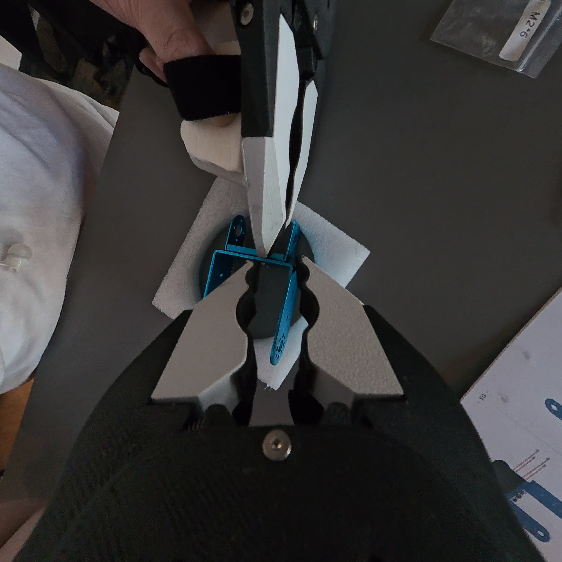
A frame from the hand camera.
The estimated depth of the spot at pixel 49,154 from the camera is 8 in.
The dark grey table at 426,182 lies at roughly 6 in from the camera.
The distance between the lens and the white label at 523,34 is 5 in.
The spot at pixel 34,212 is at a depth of 7 in.
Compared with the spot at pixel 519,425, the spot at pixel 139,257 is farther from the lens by 2 in.
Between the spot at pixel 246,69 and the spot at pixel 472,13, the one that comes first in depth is the spot at pixel 246,69.
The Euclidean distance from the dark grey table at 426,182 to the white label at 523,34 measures 3 in.
